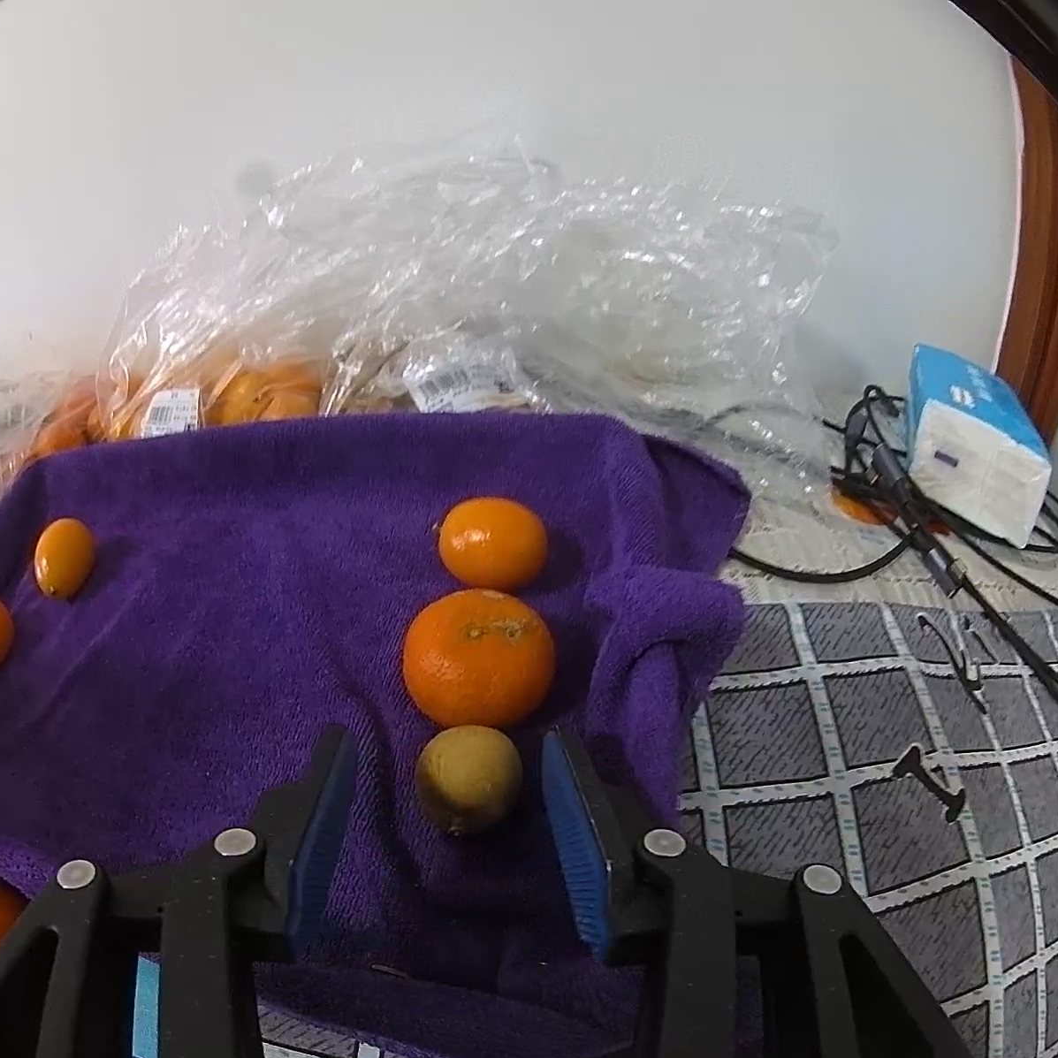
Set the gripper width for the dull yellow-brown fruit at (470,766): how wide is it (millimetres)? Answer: 25 millimetres wide.
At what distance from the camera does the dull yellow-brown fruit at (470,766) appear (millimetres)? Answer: It's 120 millimetres away.
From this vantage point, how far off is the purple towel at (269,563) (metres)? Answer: The purple towel at (269,563) sits about 0.211 metres away.
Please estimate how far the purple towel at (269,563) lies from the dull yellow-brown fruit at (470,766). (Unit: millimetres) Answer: That's roughly 130 millimetres.
